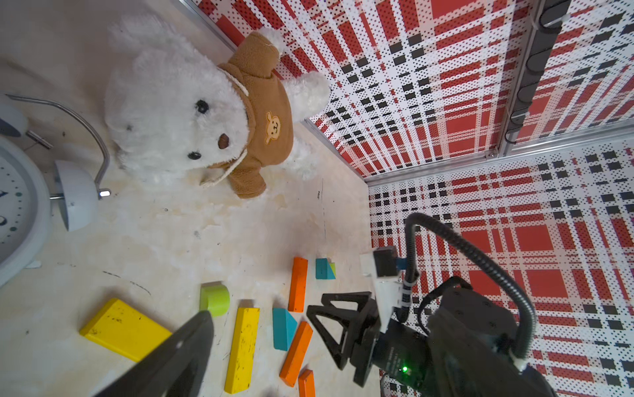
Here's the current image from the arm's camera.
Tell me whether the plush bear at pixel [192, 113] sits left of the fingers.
yep
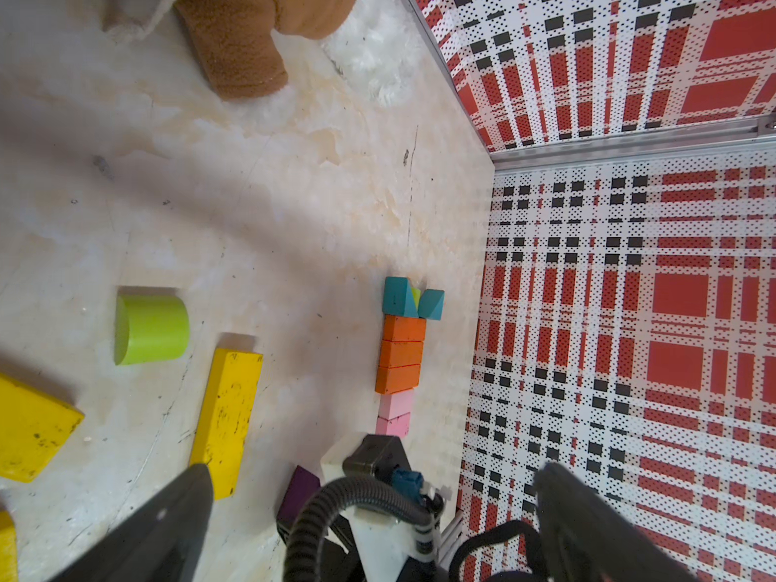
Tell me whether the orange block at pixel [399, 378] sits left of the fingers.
nope
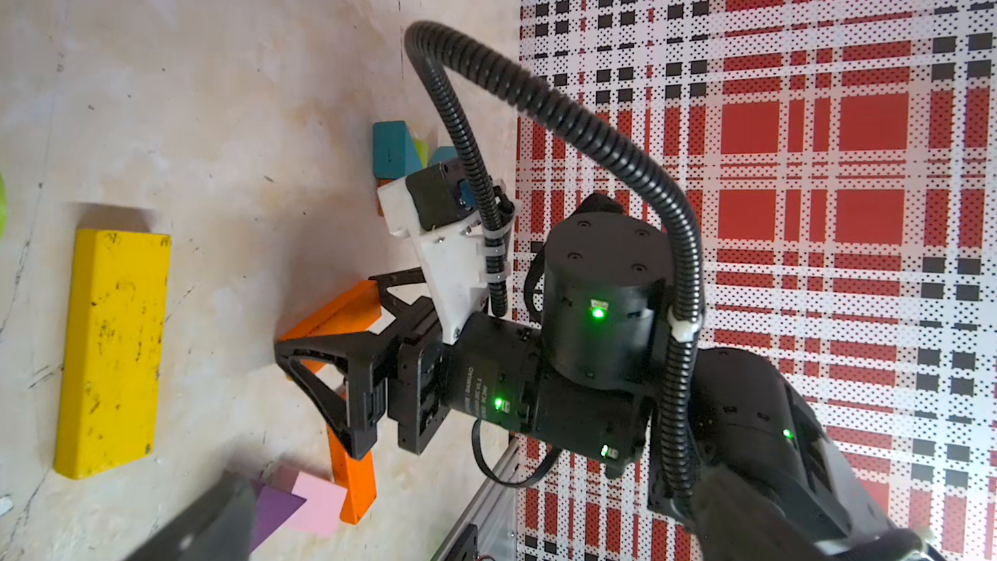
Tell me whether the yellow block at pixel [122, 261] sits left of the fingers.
yep
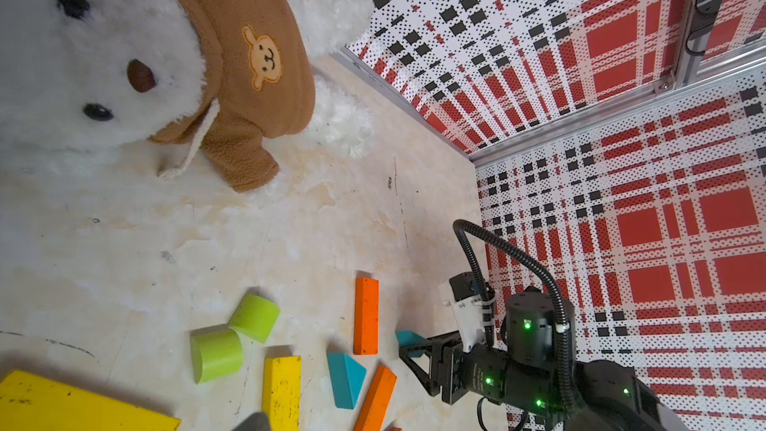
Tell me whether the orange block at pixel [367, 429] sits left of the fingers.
yep
